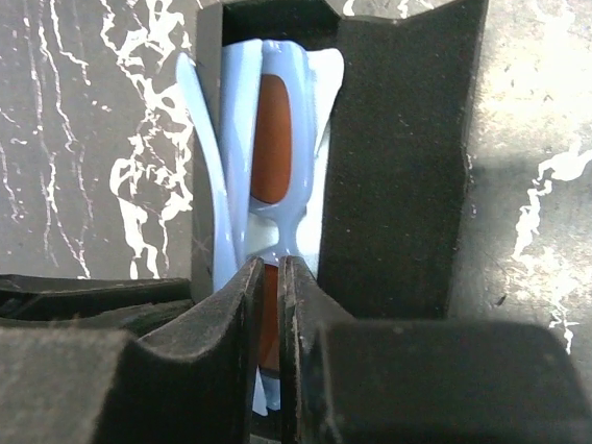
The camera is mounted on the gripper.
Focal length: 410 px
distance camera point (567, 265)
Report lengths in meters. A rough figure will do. Close to 0.14 m.
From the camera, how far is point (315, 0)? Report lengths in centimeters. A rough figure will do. Roughly 14 cm from the viewpoint.
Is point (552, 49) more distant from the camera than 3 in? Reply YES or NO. YES
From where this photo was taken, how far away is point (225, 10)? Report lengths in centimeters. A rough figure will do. Approximately 15 cm.
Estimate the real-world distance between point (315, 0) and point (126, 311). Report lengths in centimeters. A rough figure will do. About 13 cm.
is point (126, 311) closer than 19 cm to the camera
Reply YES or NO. YES
